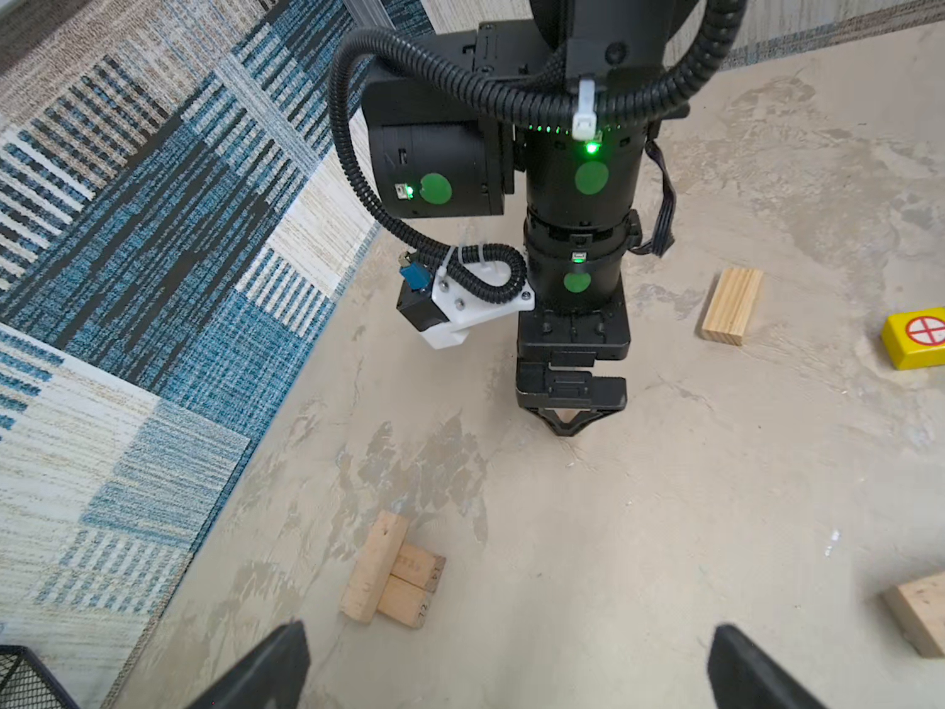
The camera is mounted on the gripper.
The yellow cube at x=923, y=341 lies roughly 0.31 m from the fingertips.
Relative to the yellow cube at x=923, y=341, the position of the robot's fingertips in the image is lower.
